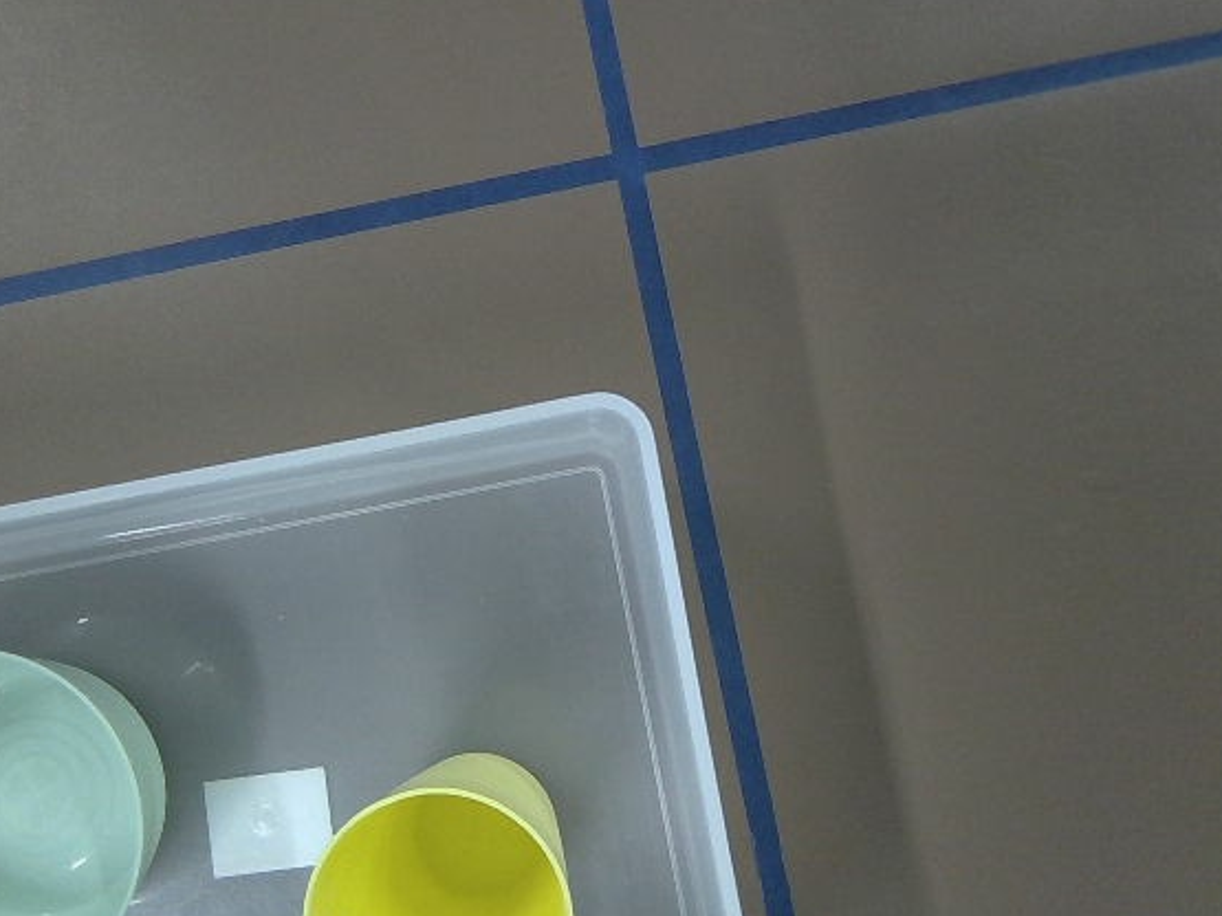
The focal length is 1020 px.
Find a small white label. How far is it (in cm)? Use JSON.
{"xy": [269, 820], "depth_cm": 37.2}
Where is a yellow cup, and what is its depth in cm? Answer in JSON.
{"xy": [441, 879], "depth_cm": 36.0}
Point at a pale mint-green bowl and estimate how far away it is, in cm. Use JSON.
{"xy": [20, 769], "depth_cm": 37.5}
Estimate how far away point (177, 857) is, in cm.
37.3
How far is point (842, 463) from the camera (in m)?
0.375
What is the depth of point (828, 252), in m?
0.378
